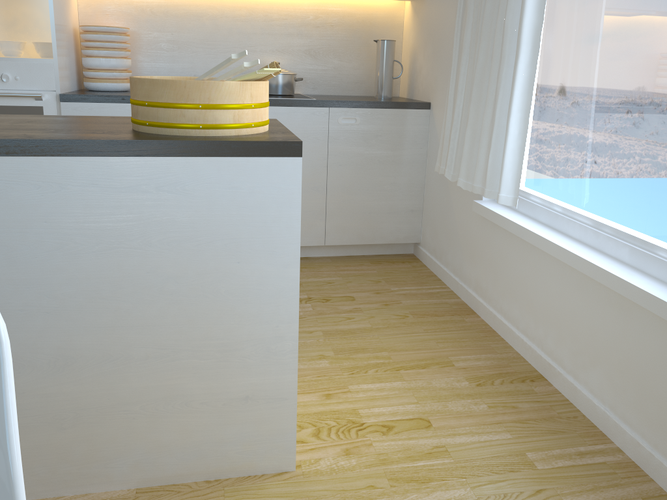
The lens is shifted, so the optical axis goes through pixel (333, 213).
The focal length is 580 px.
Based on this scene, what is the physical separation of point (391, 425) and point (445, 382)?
1.18 ft

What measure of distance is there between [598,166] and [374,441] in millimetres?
1221

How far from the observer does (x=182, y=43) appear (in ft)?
11.6

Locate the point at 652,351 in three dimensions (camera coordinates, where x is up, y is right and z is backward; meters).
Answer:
(-0.40, 0.93, -1.68)

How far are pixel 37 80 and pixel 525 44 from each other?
2340 mm

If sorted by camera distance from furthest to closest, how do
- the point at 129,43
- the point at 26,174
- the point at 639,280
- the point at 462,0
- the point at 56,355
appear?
the point at 129,43 → the point at 462,0 → the point at 639,280 → the point at 56,355 → the point at 26,174

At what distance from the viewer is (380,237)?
3.49m

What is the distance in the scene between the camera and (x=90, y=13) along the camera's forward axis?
3397 millimetres

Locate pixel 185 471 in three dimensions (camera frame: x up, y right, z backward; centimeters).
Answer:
(-71, -41, -159)

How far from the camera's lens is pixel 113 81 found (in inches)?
128

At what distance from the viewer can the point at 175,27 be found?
11.5ft

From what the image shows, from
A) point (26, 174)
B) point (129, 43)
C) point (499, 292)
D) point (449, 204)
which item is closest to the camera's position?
point (26, 174)

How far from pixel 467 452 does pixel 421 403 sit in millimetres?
278

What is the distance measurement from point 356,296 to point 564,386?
3.70ft

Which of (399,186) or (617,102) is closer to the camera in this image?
(617,102)

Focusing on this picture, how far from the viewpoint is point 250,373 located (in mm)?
1554

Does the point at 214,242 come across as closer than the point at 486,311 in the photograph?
Yes

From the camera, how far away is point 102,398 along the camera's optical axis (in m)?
1.49

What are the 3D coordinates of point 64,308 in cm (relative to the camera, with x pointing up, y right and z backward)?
(-23, -66, -141)

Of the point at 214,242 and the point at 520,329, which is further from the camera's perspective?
the point at 520,329

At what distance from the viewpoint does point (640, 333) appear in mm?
1726

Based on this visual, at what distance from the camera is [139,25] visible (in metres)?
3.46

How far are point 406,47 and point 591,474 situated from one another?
2.77 m
